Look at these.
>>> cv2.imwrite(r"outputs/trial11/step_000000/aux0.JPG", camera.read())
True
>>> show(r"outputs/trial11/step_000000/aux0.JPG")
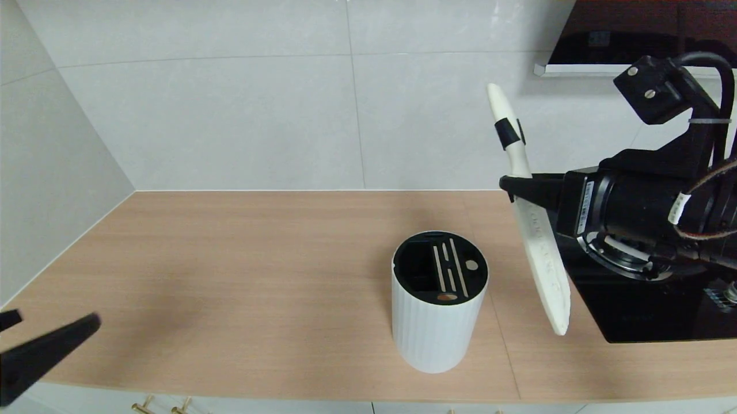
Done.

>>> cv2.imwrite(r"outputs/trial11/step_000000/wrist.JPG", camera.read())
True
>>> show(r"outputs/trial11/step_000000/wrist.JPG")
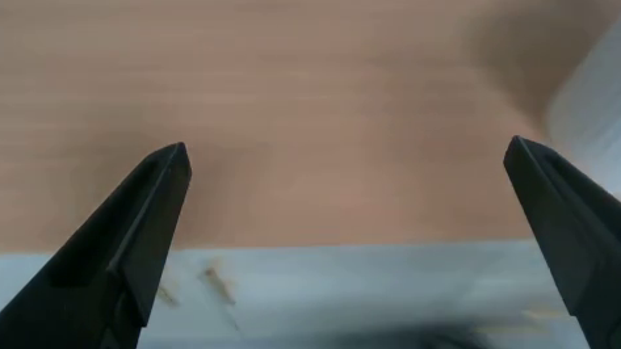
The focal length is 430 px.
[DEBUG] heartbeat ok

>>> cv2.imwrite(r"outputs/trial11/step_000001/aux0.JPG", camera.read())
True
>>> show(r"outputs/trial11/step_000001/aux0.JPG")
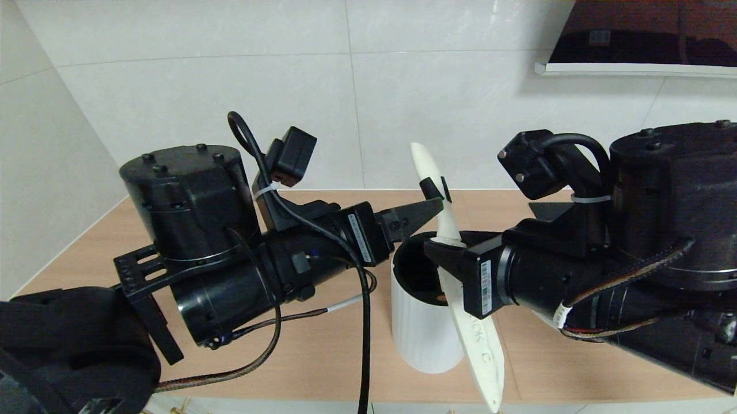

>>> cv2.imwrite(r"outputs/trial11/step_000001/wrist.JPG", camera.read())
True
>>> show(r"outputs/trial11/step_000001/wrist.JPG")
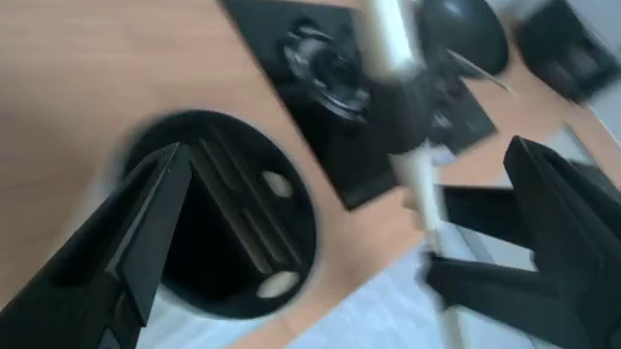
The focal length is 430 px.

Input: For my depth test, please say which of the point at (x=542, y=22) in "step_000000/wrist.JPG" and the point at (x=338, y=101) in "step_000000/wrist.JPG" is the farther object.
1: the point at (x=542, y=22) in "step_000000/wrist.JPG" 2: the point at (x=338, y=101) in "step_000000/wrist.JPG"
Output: 1
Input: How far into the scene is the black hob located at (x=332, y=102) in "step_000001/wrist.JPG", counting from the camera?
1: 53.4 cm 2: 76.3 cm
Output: 2
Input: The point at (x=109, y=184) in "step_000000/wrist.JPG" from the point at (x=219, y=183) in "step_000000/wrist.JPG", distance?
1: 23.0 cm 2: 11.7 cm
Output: 2
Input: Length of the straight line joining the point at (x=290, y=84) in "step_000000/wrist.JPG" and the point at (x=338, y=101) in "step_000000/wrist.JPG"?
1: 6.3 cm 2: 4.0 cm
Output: 1
